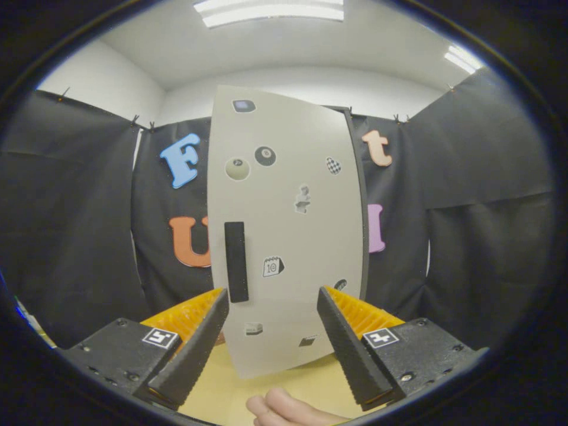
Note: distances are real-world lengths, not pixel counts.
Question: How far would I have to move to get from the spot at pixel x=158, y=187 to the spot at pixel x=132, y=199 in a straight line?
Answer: ~194 mm

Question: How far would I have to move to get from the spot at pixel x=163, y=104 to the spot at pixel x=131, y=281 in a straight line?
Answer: ~1751 mm

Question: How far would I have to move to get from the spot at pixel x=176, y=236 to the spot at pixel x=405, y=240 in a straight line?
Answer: ~1248 mm

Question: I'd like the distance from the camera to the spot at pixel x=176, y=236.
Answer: About 857 mm.

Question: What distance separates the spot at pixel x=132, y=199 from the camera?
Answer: 828 mm, roughly.

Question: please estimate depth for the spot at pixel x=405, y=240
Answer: It's about 917 mm away.

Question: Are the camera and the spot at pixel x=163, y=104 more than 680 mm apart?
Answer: yes

